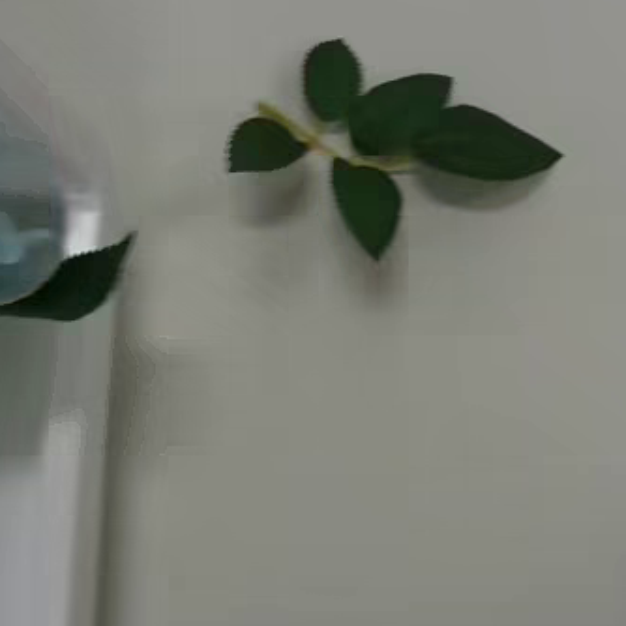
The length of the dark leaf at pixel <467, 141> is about 6cm.
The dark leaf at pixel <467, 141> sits 34cm from the camera.
